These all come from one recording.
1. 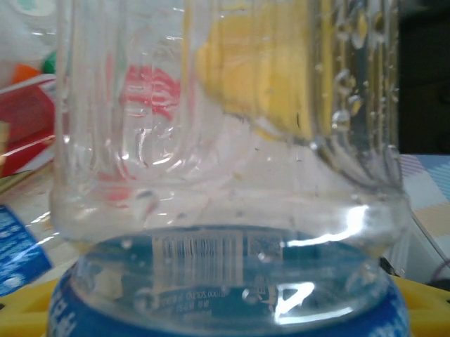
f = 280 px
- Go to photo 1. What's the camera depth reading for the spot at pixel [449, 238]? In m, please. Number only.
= 0.627
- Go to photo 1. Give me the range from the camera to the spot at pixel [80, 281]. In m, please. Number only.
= 0.074
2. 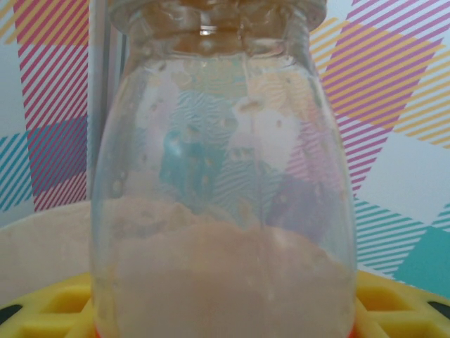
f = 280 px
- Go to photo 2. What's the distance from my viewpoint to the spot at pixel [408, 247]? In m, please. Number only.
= 0.333
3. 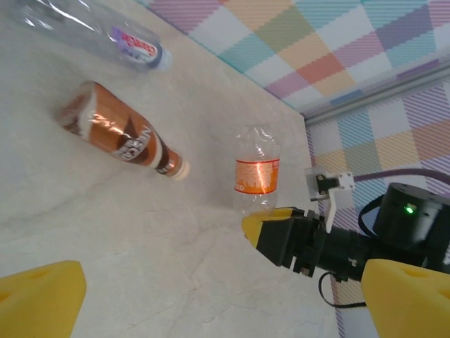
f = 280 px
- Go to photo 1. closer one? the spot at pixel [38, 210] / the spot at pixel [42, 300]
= spot at pixel [42, 300]
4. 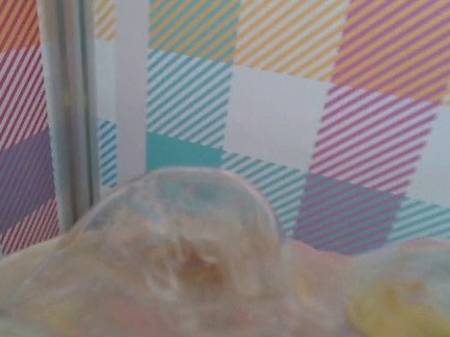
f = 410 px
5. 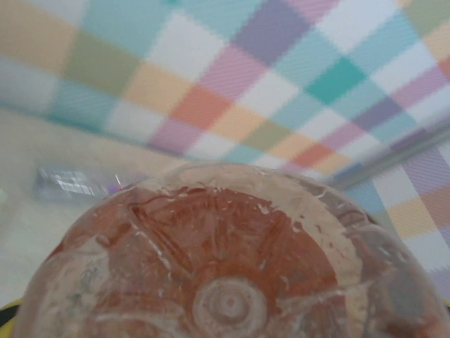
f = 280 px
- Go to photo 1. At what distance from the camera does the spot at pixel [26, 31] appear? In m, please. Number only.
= 0.230
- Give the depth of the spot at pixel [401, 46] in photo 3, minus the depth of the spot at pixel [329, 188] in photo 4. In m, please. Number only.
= 0.215
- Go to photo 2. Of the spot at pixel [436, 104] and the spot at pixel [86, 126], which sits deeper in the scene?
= spot at pixel [86, 126]
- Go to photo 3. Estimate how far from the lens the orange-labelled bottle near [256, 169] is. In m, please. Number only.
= 0.345
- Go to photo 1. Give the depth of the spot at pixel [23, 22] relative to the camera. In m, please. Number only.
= 0.226
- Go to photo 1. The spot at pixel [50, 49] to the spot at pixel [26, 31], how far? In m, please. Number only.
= 0.020
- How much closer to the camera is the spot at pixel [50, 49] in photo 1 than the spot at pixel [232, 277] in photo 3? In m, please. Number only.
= 0.196
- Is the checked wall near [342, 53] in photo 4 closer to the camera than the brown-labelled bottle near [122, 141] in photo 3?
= no
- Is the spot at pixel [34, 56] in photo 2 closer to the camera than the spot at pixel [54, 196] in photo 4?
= yes
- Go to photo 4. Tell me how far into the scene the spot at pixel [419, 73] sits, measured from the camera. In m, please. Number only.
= 0.332
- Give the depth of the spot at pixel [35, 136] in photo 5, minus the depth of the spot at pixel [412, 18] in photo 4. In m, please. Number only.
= 0.092
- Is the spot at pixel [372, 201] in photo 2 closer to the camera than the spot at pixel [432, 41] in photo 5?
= yes
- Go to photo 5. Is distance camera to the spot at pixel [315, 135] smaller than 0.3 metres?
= no
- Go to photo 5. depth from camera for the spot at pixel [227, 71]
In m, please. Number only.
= 0.434
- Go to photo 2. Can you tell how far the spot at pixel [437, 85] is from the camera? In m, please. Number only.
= 0.264
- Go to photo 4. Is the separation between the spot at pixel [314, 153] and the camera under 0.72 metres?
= yes
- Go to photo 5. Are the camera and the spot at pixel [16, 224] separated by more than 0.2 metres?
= yes
